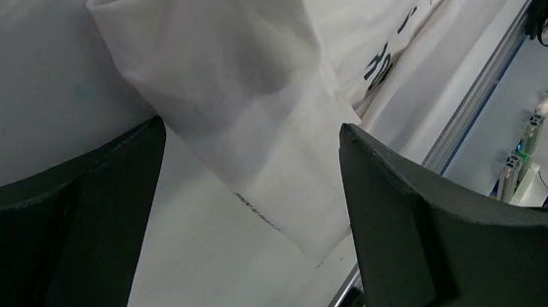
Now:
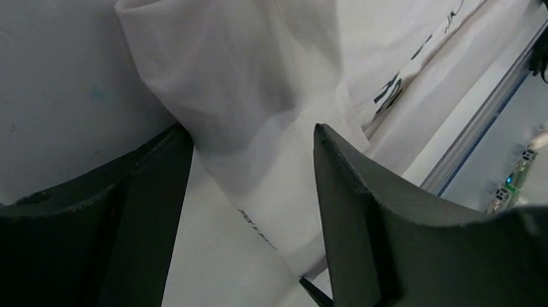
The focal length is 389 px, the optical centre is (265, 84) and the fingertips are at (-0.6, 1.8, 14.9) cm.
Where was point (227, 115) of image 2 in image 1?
[206, 100]
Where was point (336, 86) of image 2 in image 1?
[318, 65]
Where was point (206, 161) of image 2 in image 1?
[192, 146]
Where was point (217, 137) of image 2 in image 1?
[199, 123]
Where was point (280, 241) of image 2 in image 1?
[283, 222]
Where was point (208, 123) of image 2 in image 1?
[188, 109]
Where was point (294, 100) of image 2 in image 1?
[276, 82]
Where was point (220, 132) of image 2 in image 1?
[201, 118]
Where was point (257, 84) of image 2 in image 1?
[235, 68]
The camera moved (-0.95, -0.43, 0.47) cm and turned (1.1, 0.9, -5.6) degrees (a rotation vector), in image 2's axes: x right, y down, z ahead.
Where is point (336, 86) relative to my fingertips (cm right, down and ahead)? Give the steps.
Match in image 1: (318, 65)
Lens distortion: small
Without the rotation = (318, 65) rotated by (-1.1, -0.9, 5.6) degrees = (313, 77)
Disparity in x = 313 - 336 = -23 px
Pixels from centre = 313 - 265 = 48 px
Depth = (focal length * move right - pixels from centre * move ahead) / disparity = (389 * (-0.95) - 48 * 0.47) / (-23) = (-369.55 - 22.56) / (-23) = -392.11 / (-23) = 17.0 cm
Right of the camera = (x - centre x) * depth / focal length = (336 - 265) * 17.0 / 389 = 3.1 cm
Down from the camera = (y - centre y) * depth / focal length = (86 - 84) * 17.0 / 389 = 0.1 cm
Offset = (right, down, depth) - fingertips = (3.1, 0.1, 17.0) - (-0.6, 1.8, 14.9) = (3.7, -1.7, 2.1) cm
Between the fingers? no
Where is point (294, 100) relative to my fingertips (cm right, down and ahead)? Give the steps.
Match in image 1: (276, 82)
Lens distortion: small
Without the rotation = (276, 82) rotated by (-1.1, -0.9, 5.6) degrees = (270, 90)
Disparity in x = 270 - 294 = -24 px
Pixels from centre = 270 - 265 = 5 px
Depth = (focal length * move right - pixels from centre * move ahead) / disparity = (389 * (-0.95) - 5 * 0.47) / (-24) = (-369.55 - 2.35) / (-24) = -371.9 / (-24) = 15.5 cm
Right of the camera = (x - centre x) * depth / focal length = (294 - 265) * 15.5 / 389 = 1.2 cm
Down from the camera = (y - centre y) * depth / focal length = (100 - 84) * 15.5 / 389 = 0.6 cm
Offset = (right, down, depth) - fingertips = (1.2, 0.6, 15.5) - (-0.6, 1.8, 14.9) = (1.8, -1.2, 0.6) cm
Between the fingers? maybe
